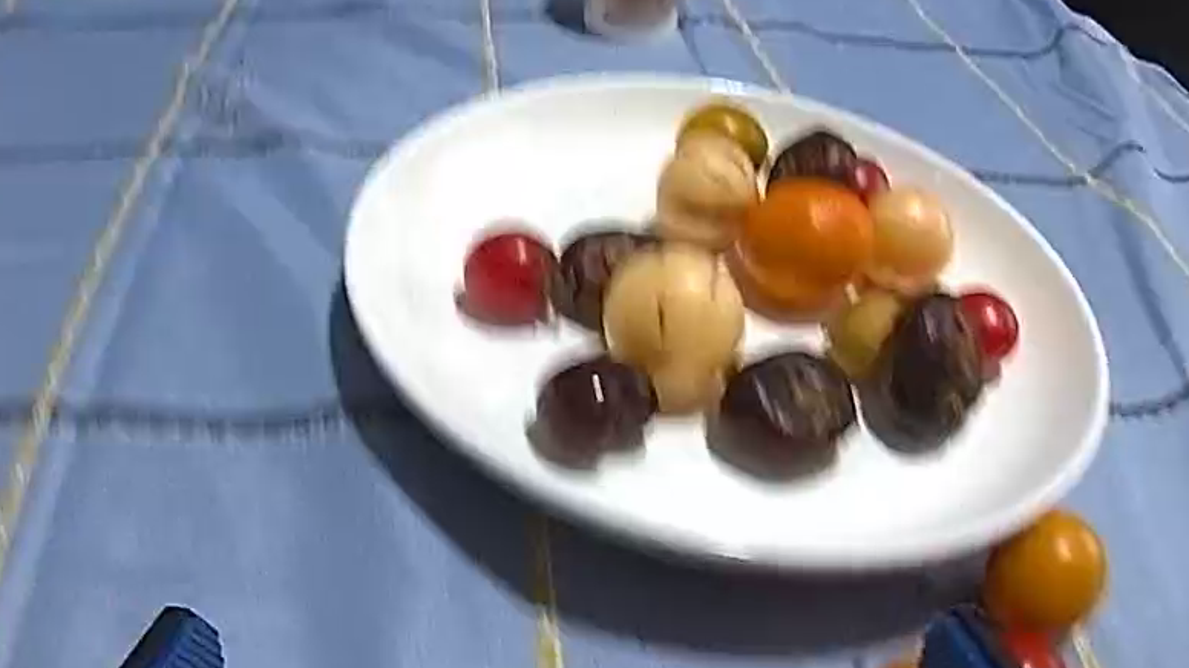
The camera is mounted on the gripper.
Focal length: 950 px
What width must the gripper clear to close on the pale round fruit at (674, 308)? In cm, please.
About 4.2 cm across.
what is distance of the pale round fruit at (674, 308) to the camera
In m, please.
It's 0.259 m away.
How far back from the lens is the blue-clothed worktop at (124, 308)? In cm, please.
That's 30.4 cm.
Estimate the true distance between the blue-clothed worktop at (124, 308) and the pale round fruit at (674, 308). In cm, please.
Around 19.0 cm, point to point.
